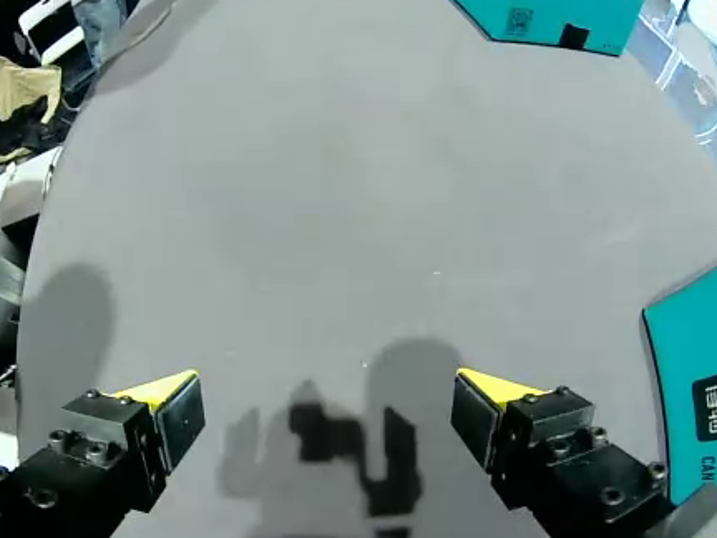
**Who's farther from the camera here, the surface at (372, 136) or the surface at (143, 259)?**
The surface at (372, 136)

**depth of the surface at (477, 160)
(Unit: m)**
~0.311 m

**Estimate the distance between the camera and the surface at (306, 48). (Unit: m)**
~0.384 m

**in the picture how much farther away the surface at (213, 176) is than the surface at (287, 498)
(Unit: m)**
~0.102 m

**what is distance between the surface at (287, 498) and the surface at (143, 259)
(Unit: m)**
~0.230 m

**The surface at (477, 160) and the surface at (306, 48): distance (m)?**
~0.261 m

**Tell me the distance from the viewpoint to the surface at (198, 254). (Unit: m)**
~0.272 m

